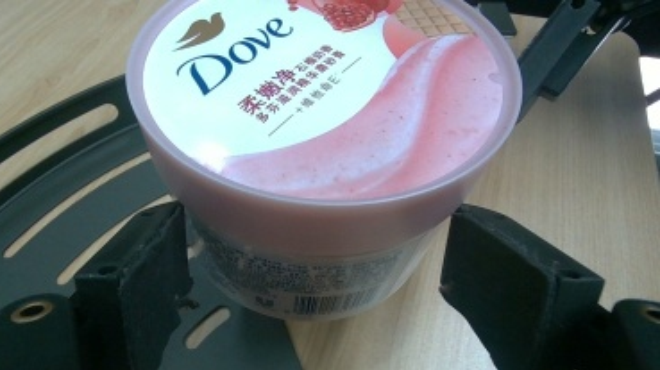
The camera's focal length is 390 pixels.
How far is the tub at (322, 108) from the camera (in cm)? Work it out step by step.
Physical size ≈ 6.5 cm
Opposite edges: (152, 159), (489, 159)
Apparent size = 489 − 152 = 337 px
Distance = focal length × physical size / apparent size = 390 × 6.5 / 337 = 7.5 cm
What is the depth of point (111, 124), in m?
0.253
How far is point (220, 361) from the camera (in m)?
0.173
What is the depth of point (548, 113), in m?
0.247
